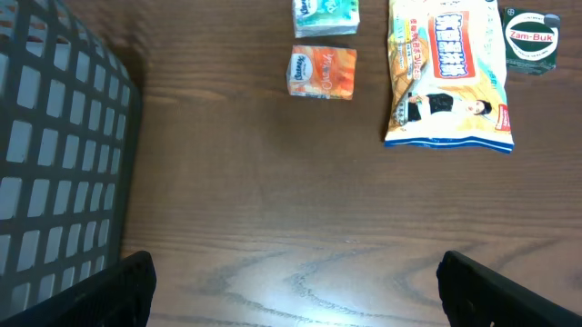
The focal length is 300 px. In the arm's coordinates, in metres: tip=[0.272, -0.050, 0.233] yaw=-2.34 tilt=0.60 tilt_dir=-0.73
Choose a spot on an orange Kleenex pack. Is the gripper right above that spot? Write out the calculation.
Orange Kleenex pack: at (322, 64)
Going straight down, the gripper lands at: (298, 224)
Gap right in the image ≈ 0.025 m
Gap up in the image ≈ 0.174 m
Image right, in the arm's axes = (cos(yaw), sin(yaw)) = (cos(-2.34), sin(-2.34)) = (-0.696, -0.718)
Image up, in the arm's axes = (-sin(yaw), cos(yaw)) = (0.718, -0.696)
Move = gap right × image right + gap up × image up = 0.025 × (-0.696, -0.718) + 0.174 × (0.718, -0.696) = (0.108, -0.139) m
New position = tip + move = (0.272, -0.050) + (0.108, -0.139) = (0.380, -0.189) m
Distance to move = √(0.108² + (-0.139)²) = 0.176 m
Lined up (within 0.02 m)? 0.176 ≥ 0.02, so no
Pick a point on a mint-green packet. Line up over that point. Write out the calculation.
Mint-green packet: at (324, 17)
Going straight down, the gripper lands at: (298, 224)
Gap right in the image ≈ 0.027 m
Gap up in the image ≈ 0.229 m
Image right, in the arm's axes = (cos(yaw), sin(yaw)) = (cos(-2.34), sin(-2.34)) = (-0.696, -0.718)
Image up, in the arm's axes = (-sin(yaw), cos(yaw)) = (0.718, -0.696)
Move = gap right × image right + gap up × image up = 0.027 × (-0.696, -0.718) + 0.229 × (0.718, -0.696) = (0.146, -0.179) m
New position = tip + move = (0.272, -0.050) + (0.146, -0.179) = (0.418, -0.229) m
Distance to move = √(0.146² + (-0.179)²) = 0.231 m
Lined up before moving (within 0.02 m)? 0.231 ≥ 0.02, so no
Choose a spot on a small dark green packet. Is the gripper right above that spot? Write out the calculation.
Small dark green packet: at (530, 26)
Going straight down, the gripper lands at: (298, 224)
Gap right in the image ≈ 0.255 m
Gap up in the image ≈ 0.219 m
Image right, in the arm's axes = (cos(yaw), sin(yaw)) = (cos(-2.34), sin(-2.34)) = (-0.696, -0.718)
Image up, in the arm's axes = (-sin(yaw), cos(yaw)) = (0.718, -0.696)
Move = gap right × image right + gap up × image up = 0.255 × (-0.696, -0.718) + 0.219 × (0.718, -0.696) = (-0.020, -0.336) m
New position = tip + move = (0.272, -0.050) + (-0.020, -0.336) = (0.252, -0.386) m
Distance to move = √((-0.020)² + (-0.336)²) = 0.337 m
Lined up (within 0.02 m)? 0.337 ≥ 0.02, so no
